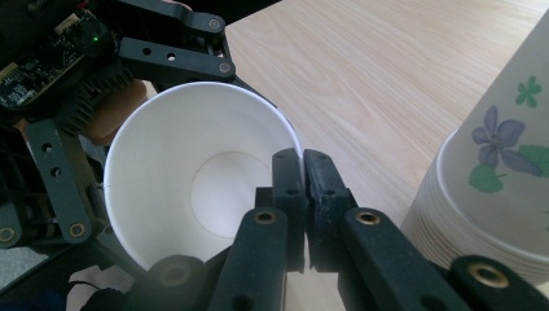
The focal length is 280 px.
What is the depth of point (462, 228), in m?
0.123
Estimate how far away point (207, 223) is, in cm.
13.5
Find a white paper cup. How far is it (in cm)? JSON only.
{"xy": [197, 143], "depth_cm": 11.9}
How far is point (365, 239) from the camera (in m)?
0.061
